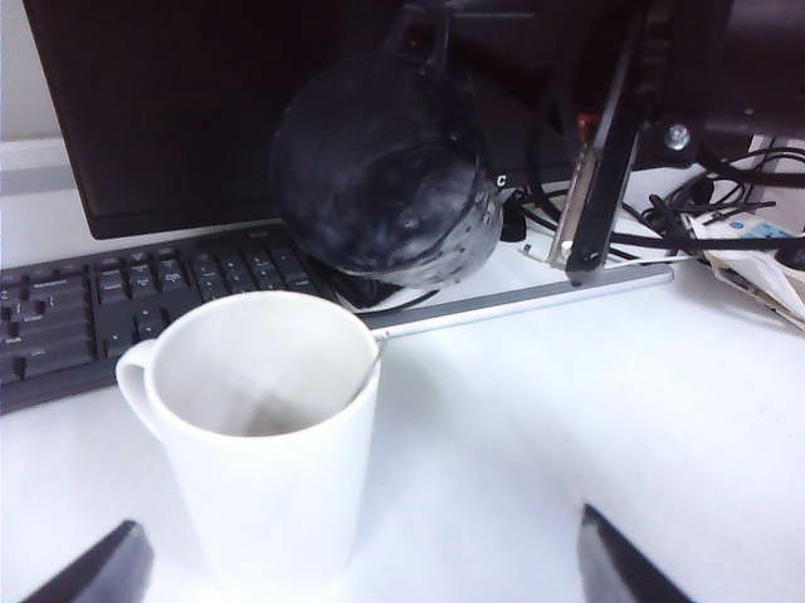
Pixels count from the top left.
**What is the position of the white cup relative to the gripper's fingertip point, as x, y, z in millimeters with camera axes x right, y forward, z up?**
[-67, 166, 0]

